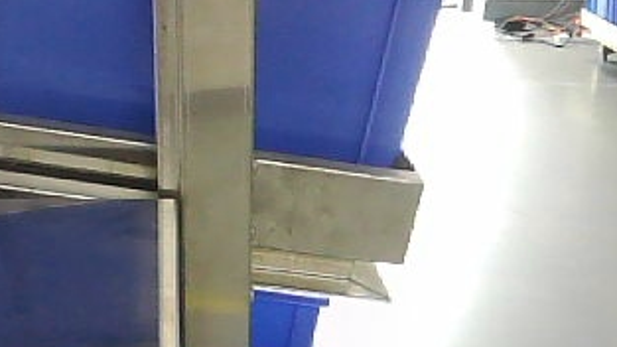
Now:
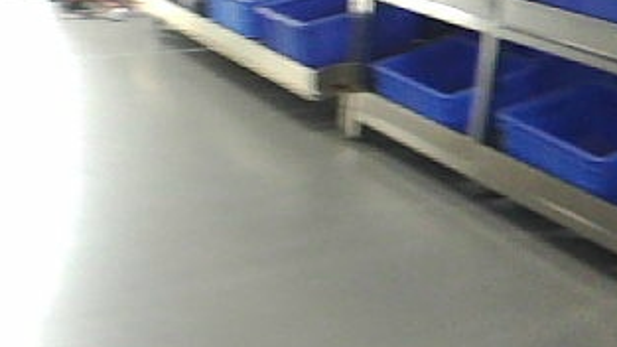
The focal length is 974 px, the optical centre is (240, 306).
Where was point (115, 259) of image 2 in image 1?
[545, 320]
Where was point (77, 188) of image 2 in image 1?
[507, 230]
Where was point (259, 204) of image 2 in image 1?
out of view
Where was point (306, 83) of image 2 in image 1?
out of view
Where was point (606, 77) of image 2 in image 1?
out of view
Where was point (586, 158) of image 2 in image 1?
out of view
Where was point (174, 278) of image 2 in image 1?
out of view
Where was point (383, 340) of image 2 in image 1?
out of view
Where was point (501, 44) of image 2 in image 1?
out of view
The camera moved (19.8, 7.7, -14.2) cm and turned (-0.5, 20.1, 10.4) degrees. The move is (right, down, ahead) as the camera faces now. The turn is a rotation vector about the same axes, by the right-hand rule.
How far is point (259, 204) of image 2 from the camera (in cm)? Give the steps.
In image 1: out of view, so can't triangulate
Estimated depth ≈ 277.0 cm
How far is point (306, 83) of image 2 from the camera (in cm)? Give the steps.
In image 1: out of view, so can't triangulate
Estimated depth ≈ 335.9 cm
